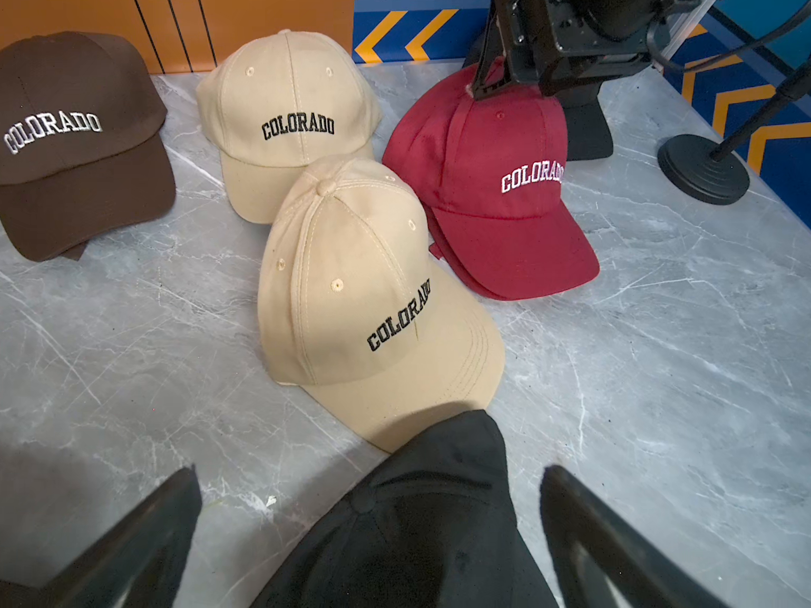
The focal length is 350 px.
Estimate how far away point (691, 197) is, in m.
0.478
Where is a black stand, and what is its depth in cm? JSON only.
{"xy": [701, 165], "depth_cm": 47.8}
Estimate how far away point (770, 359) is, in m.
0.373
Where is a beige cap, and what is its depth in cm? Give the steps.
Pixel: (290, 108)
Edges: (221, 157), (357, 70)
Apparent span = √((357 − 221)² + (157 − 70)²) = 161 px
Physical span ≈ 18.2 cm
Depth = focal length × physical span / apparent span = 350 × 18.2 / 161 = 39.6 cm
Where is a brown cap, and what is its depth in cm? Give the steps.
Pixel: (58, 108)
Edges: (26, 39), (101, 233)
Apparent span = √((101 − 26)² + (233 − 39)²) = 208 px
Physical span ≈ 18.4 cm
Depth = focal length × physical span / apparent span = 350 × 18.4 / 208 = 31.0 cm
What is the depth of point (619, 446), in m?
0.315
